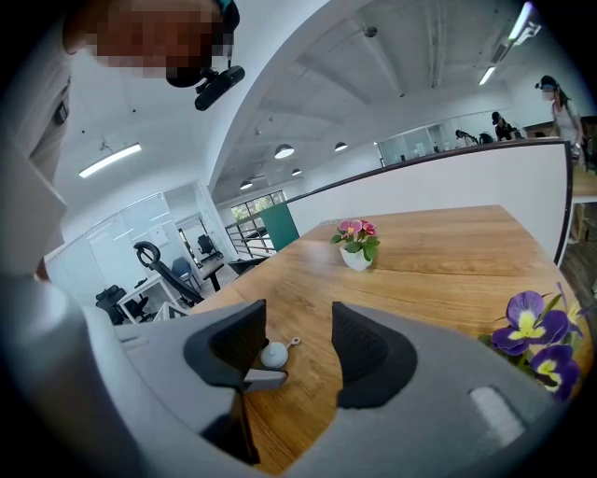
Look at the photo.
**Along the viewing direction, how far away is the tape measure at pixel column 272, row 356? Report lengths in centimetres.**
Estimated at 20.6 centimetres.

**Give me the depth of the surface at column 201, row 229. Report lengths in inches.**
182.3 inches, roughly.

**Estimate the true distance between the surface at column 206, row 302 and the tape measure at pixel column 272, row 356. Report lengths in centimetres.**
roughly 42.0 centimetres

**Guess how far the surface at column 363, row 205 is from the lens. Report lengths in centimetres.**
The camera is 75.6 centimetres from the surface at column 363, row 205.

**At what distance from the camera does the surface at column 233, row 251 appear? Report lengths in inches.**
Its depth is about 136.0 inches.

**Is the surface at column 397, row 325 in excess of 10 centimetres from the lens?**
No.

